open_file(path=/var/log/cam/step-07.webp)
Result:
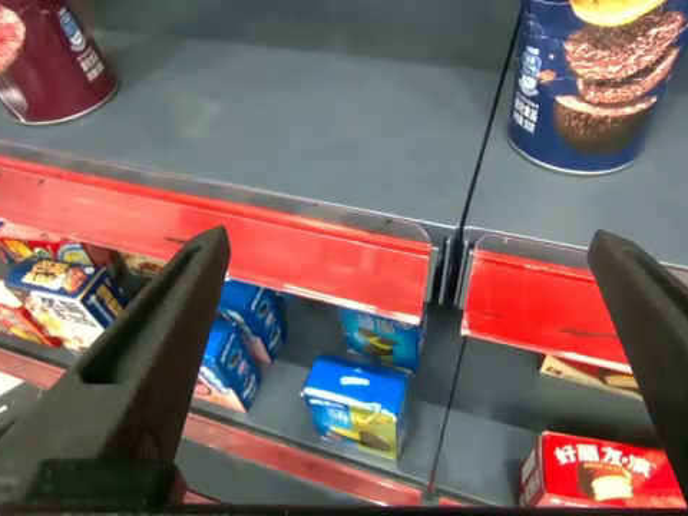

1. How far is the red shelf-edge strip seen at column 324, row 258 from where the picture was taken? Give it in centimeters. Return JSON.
{"estimate_cm": 22.8}
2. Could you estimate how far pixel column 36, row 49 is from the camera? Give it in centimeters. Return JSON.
{"estimate_cm": 26.4}
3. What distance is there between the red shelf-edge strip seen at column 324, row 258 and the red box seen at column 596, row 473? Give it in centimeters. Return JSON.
{"estimate_cm": 35.9}
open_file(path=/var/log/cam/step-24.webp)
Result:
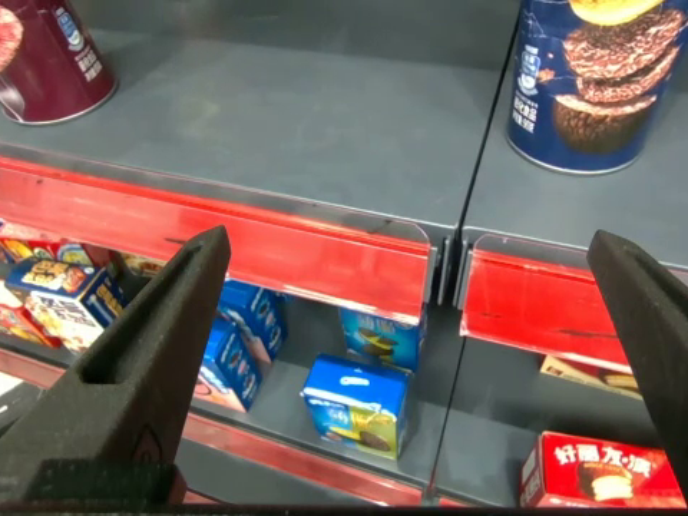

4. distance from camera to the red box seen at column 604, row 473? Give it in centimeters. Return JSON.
{"estimate_cm": 40.7}
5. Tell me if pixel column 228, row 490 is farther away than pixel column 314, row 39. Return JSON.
{"estimate": true}
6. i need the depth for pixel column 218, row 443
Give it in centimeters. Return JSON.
{"estimate_cm": 60.5}
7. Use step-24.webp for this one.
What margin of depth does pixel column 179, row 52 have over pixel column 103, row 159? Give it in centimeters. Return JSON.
{"estimate_cm": 7.7}
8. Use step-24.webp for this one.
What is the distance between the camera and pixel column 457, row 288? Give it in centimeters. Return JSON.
{"estimate_cm": 21.0}
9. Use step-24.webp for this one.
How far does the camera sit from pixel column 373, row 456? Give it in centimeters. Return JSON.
{"estimate_cm": 54.5}
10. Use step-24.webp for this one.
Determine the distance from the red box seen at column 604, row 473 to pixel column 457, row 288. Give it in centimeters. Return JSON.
{"estimate_cm": 32.5}
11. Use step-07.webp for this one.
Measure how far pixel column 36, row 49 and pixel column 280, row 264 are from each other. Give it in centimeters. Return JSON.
{"estimate_cm": 17.8}
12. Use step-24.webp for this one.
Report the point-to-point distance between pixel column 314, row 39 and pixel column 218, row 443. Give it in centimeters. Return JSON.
{"estimate_cm": 49.3}
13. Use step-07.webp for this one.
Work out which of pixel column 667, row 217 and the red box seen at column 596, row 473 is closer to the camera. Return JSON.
{"estimate": "pixel column 667, row 217"}
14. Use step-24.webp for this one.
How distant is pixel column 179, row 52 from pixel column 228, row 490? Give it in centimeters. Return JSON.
{"estimate_cm": 51.1}
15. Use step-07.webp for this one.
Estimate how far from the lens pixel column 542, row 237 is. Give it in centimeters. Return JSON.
{"estimate_cm": 20.2}
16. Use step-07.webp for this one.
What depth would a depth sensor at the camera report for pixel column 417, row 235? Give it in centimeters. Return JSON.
{"estimate_cm": 21.2}
